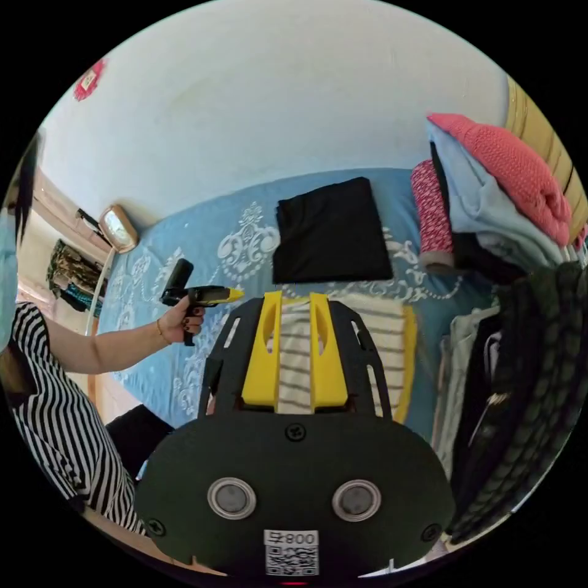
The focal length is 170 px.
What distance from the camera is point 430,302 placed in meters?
0.38

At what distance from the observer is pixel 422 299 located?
0.39m

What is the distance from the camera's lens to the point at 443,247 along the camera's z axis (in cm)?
32.2

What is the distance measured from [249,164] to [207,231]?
0.37 metres

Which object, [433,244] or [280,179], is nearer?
[433,244]

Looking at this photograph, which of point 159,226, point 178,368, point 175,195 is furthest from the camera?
point 159,226

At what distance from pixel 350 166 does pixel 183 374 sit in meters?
1.07

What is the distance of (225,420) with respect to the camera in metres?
0.04

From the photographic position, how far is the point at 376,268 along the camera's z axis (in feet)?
1.42

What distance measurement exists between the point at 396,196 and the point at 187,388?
101.7 cm

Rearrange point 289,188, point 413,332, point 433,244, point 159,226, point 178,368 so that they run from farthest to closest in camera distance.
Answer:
point 159,226 > point 289,188 > point 178,368 > point 433,244 > point 413,332

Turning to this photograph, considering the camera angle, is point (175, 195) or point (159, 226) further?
point (159, 226)

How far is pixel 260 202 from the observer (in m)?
0.69

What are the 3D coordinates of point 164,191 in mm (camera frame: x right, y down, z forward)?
(-778, -617, 752)

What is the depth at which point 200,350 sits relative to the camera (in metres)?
0.51

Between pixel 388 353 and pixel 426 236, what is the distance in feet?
1.15

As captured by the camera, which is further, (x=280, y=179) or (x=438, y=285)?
(x=280, y=179)

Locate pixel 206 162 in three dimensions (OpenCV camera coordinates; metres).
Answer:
(-0.422, -0.636, 0.627)

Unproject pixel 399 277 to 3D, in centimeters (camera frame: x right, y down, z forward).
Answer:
(29.2, -4.6, 42.3)

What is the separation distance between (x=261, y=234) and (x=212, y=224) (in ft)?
1.03

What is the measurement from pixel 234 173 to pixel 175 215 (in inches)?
21.20

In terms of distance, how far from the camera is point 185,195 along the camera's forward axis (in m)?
0.80

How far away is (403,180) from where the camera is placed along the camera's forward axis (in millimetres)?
535
